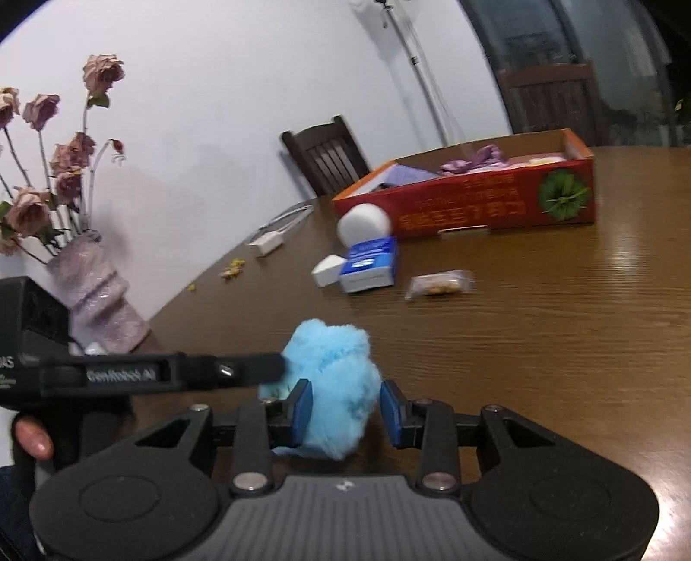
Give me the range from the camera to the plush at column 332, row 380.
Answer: Around 15.0 cm.
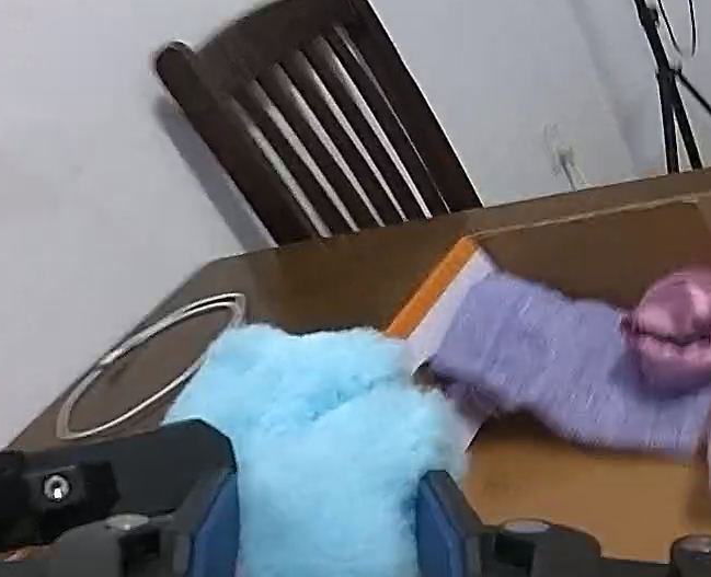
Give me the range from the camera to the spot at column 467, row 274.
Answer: Around 43.0 cm.
